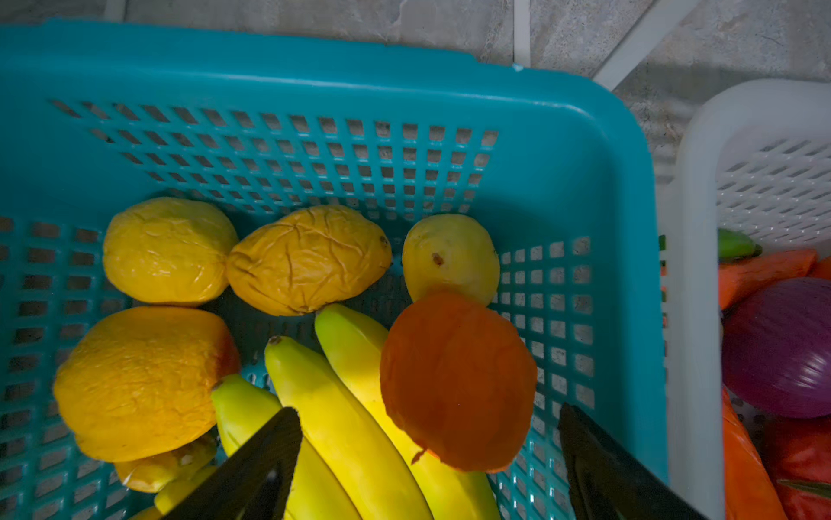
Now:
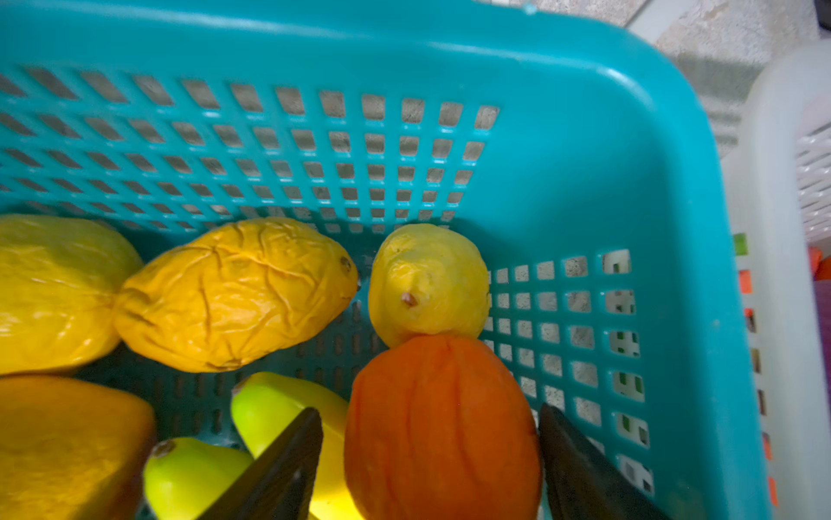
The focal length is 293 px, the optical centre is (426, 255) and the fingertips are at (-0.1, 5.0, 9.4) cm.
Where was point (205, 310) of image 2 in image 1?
[289, 268]
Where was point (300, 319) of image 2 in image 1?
[351, 279]
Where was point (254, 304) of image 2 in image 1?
[321, 266]
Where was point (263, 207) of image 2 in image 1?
[325, 197]
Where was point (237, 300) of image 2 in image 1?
[310, 262]
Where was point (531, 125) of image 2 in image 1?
[523, 143]
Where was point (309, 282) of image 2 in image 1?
[358, 252]
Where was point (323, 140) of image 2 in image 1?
[373, 151]
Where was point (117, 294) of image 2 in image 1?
[227, 255]
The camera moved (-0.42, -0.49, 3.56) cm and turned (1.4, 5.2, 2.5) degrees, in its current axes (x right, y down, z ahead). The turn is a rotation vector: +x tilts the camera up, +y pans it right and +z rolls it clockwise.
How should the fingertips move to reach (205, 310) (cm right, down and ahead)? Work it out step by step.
Match in image 1: (289, 268)
Lens distortion: small
Without the rotation = (289, 268) rotated by (-1.4, -5.2, -2.5) degrees = (256, 283)
Parallax in x = 256 - 205 = 51 px
Pixels from centre = 256 - 426 = -170 px
Depth = (focal length * move right - pixels from centre * move ahead) / parallax = (293 * (-0.42) - (-170) * 3.56) / 51 = (-123.06 - (-605.2)) / 51 = 482.14 / 51 = 9.5 cm
Right of the camera = (x - centre x) * depth / focal length = (205 - 426) * 9.5 / 293 = -7.2 cm
Down from the camera = (y - centre y) * depth / focal length = (310 - 255) * 9.5 / 293 = 1.8 cm
From the fingertips = (right, down, depth) - fingertips = (-7.2, 1.8, 9.5) - (-0.1, 5.0, 9.4) = (-7.1, -3.2, 0.1) cm
Is that point where the fingertips would close? no
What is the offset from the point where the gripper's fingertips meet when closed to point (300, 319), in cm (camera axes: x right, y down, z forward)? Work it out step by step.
Match in image 1: (351, 279)
Lens distortion: small
Without the rotation = (351, 279) rotated by (-1.4, -5.2, -2.5) degrees = (323, 291)
Parallax in y = 291 - 319 = -28 px
Pixels from centre = 291 - 255 = 36 px
Depth = (focal length * move down - pixels from centre * move ahead) / parallax = (293 * (-0.49) - 36 * 3.56) / (-28) = (-143.57 - 128.16) / (-28) = -271.73 / (-28) = 9.7 cm
Right of the camera = (x - centre x) * depth / focal length = (300 - 426) * 9.7 / 293 = -4.2 cm
Down from the camera = (y - centre y) * depth / focal length = (319 - 255) * 9.7 / 293 = 2.1 cm
From the fingertips = (right, down, depth) - fingertips = (-4.2, 2.1, 9.7) - (-0.1, 5.0, 9.4) = (-4.1, -2.9, 0.3) cm
Is that point where the fingertips would close? no
